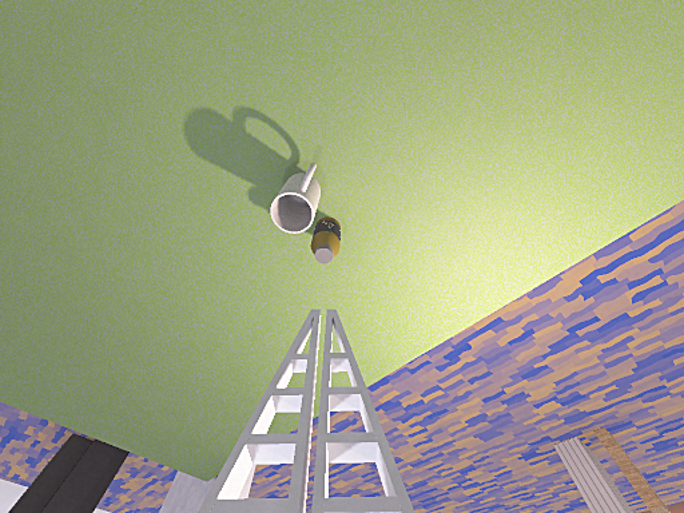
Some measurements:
- Compared to the spot at pixel (486, 186), how much farther from the lens is the spot at pixel (420, 323)? Report lengths in m.
= 0.173
- What is the distance between the camera and the bottle at (326, 239)? Report lengths in m.
= 0.478
- Do you think the mug at (295, 207) or the spot at pixel (402, 8) is closer to the camera?
= spot at pixel (402, 8)
- I'd like the distance from the camera to the spot at pixel (681, 315). Report lengths in m.
= 1.505
- Tell me: the spot at pixel (651, 509) or the spot at pixel (31, 67), which is nearer the camera?
= spot at pixel (31, 67)
- Estimate, in the real 3D scene, the distance from the mug at (295, 207) to the bottle at (326, 239). Report lengths in m.
= 0.097
- Check whether the distance from the camera to the spot at pixel (537, 174) is below 0.2 meters. Write 1 for yes and 0 for no.
= 0
- Any idea how far the spot at pixel (537, 174) is from the spot at pixel (420, 323)? Report lengths in m.
= 0.390
